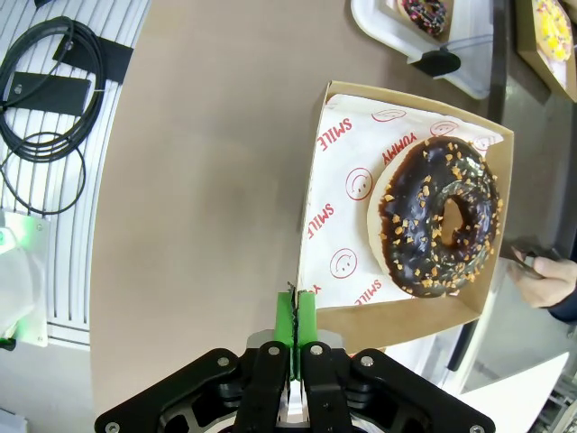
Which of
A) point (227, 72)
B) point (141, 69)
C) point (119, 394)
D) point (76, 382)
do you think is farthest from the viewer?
point (76, 382)

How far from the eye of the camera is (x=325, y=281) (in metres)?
0.173

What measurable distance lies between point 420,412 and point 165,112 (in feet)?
1.214

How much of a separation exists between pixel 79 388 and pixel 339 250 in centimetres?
137.1

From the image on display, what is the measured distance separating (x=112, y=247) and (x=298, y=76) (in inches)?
12.37

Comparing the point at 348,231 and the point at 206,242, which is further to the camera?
the point at 206,242

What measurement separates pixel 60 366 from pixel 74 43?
45.89 inches

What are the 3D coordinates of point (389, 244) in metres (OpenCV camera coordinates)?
(0.048, 0.010, 0.151)

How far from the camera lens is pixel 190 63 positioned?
1.117 ft

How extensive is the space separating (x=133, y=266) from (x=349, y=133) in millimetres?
319

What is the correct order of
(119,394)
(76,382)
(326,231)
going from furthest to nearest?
1. (76,382)
2. (119,394)
3. (326,231)

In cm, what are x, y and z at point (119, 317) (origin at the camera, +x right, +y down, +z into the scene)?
(-21.8, 12.0, 37.0)

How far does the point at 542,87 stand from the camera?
29.0 centimetres

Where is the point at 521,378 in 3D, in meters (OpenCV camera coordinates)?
(0.866, 0.574, 0.892)

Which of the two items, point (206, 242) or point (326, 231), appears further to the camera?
point (206, 242)

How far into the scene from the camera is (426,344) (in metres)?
0.545

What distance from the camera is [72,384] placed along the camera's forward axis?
0.990 meters

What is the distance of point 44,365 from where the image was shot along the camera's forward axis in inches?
36.84

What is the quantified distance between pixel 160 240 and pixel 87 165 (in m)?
0.212

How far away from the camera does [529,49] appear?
0.244 meters

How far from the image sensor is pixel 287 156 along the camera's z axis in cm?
40.4

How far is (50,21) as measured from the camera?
0.347 m

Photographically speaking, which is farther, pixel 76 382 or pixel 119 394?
pixel 76 382
